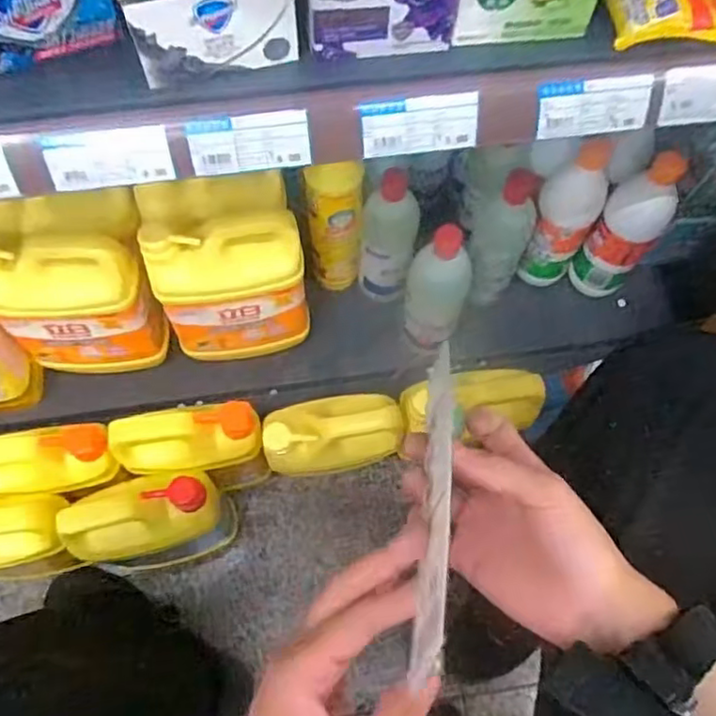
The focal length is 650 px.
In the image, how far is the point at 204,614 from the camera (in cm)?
80.0

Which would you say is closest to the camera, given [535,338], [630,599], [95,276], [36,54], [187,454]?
[630,599]

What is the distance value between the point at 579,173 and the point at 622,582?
0.480 m

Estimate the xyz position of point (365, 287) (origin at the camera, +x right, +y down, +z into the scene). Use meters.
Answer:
(0.009, -0.085, 0.789)

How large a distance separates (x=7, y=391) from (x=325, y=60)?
490mm

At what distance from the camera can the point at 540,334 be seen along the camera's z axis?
2.767 ft

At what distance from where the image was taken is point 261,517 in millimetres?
831

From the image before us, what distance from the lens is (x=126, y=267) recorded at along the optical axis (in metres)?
0.612

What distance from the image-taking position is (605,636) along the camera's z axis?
0.325 meters

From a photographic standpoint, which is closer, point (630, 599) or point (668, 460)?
point (630, 599)

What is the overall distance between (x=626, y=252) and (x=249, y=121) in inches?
19.09

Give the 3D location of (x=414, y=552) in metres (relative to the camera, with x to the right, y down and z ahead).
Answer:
(0.028, 0.096, 0.322)

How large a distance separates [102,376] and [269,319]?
9.13 inches

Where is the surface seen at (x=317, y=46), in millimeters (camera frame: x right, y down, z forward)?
(-26, -196, 411)

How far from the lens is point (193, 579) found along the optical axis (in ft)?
2.645

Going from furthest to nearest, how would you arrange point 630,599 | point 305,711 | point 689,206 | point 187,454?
1. point 689,206
2. point 187,454
3. point 630,599
4. point 305,711

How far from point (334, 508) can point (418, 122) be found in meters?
0.543

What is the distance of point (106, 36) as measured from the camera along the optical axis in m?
0.416

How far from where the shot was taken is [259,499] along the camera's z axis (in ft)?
2.741

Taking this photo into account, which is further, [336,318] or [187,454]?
[336,318]

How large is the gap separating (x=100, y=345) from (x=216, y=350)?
4.74 inches

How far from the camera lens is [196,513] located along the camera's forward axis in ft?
2.145

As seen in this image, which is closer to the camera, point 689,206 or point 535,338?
point 689,206
